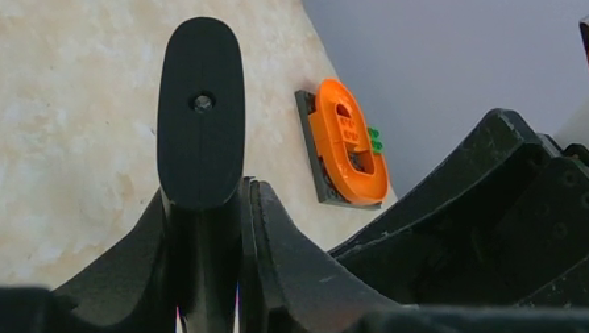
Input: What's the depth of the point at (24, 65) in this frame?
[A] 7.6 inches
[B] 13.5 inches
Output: B
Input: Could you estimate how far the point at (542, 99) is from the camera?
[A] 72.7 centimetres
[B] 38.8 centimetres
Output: A
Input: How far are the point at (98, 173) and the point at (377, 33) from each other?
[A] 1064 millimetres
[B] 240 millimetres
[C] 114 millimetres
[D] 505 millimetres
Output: D
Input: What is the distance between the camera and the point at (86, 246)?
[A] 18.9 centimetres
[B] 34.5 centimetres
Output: B
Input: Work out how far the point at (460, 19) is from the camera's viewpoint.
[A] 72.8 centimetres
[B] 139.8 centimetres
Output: A
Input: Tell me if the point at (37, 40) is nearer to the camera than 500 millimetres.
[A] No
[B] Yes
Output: B
